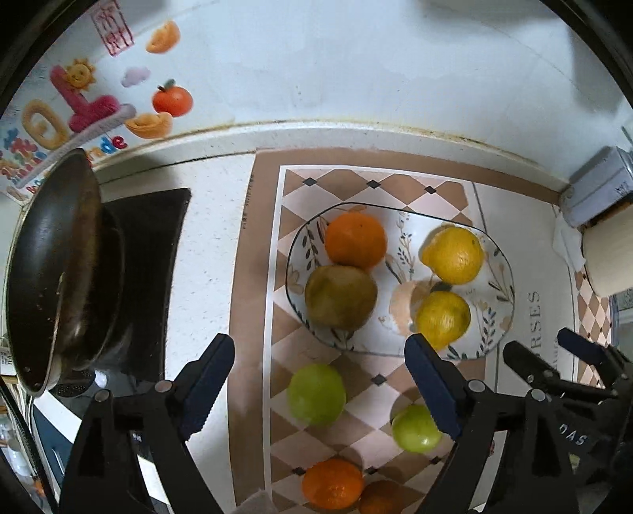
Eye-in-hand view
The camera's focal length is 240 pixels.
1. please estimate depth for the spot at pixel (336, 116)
Approximately 27.5 cm.
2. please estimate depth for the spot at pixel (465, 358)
Approximately 21.4 cm.
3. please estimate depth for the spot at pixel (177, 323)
Approximately 25.8 cm.
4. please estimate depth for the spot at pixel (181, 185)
Approximately 31.1 cm.
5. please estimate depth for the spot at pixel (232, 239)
Approximately 28.5 cm.
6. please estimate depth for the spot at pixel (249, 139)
Approximately 29.9 cm.
